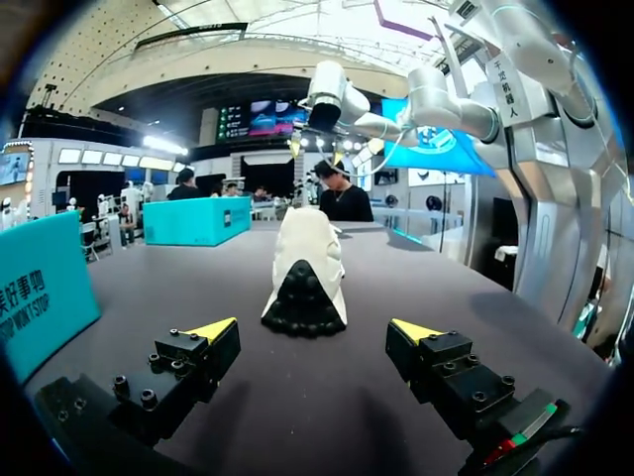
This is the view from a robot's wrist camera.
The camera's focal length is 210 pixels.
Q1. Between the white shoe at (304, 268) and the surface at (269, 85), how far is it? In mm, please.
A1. 6449 mm

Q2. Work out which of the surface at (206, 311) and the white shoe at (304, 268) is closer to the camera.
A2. The white shoe at (304, 268)

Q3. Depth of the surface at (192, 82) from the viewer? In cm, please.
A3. 369.4 cm

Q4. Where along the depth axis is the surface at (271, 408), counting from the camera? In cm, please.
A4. 10.9 cm

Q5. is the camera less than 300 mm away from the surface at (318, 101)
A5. Nope

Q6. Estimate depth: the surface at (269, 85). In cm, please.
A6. 463.3 cm

